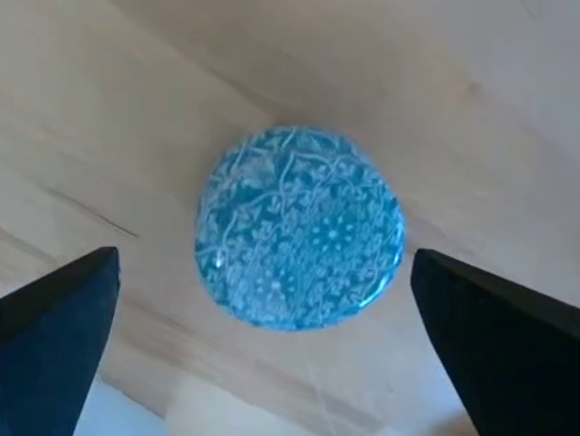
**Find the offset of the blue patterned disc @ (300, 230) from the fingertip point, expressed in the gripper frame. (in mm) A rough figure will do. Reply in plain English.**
The move is 8 mm to the right, 5 mm up and 12 mm forward.

